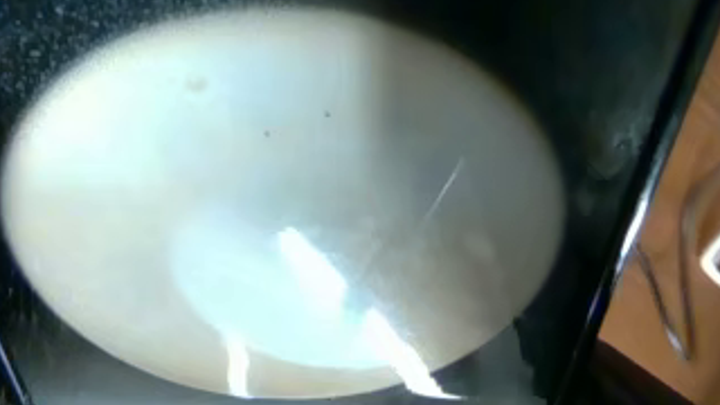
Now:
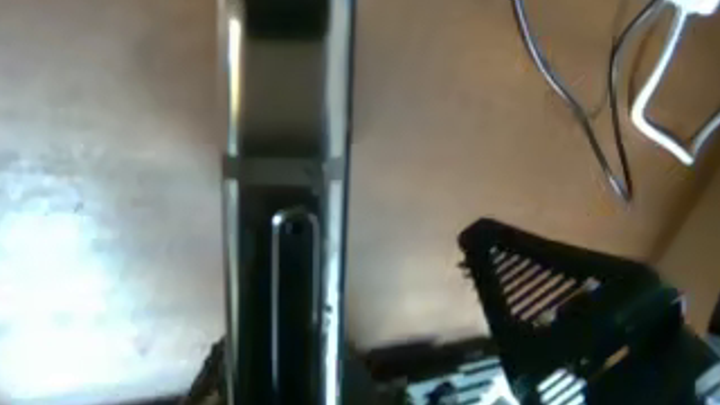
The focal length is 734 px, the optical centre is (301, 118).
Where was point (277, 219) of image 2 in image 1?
moved
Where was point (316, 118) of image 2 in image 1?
moved
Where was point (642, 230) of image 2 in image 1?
[700, 383]
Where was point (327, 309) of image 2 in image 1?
moved
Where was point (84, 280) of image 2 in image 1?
hidden
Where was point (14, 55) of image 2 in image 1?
hidden
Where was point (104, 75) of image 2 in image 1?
hidden
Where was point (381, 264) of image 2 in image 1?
hidden
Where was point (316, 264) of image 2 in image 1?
moved
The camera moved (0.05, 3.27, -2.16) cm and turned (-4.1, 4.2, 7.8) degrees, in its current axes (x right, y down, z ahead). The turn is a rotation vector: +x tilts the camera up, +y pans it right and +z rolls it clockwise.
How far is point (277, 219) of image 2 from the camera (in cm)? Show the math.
Same point in image 1: it moved, so can't triangulate
Estimated depth: about 6.5 cm
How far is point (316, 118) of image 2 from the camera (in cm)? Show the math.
Same point in image 1: it moved, so can't triangulate
Estimated depth: about 6.3 cm
